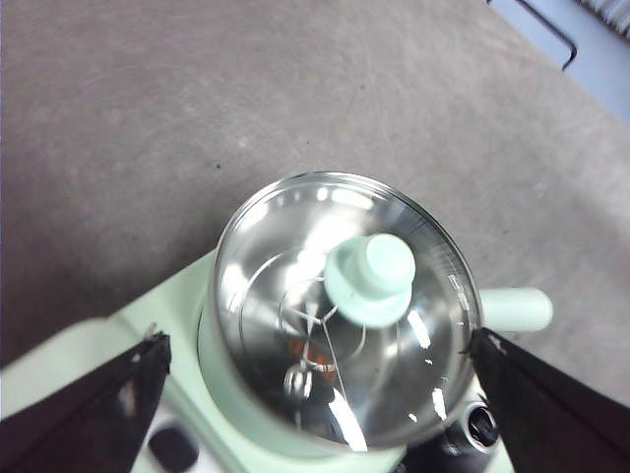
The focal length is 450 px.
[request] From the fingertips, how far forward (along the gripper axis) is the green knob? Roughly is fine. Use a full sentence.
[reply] Moving straight along its axis, the tool tip reaches the level of the green knob after 86 millimetres.
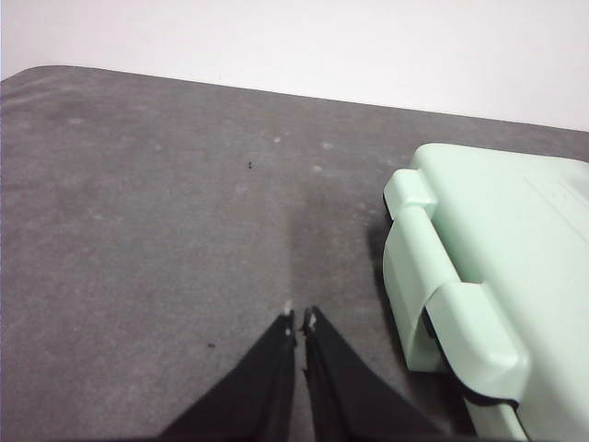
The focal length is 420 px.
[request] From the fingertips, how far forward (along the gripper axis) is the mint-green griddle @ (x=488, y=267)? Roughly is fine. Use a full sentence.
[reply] Moving straight along its axis, the tool tip reaches the level of the mint-green griddle @ (x=488, y=267) after 87 millimetres.
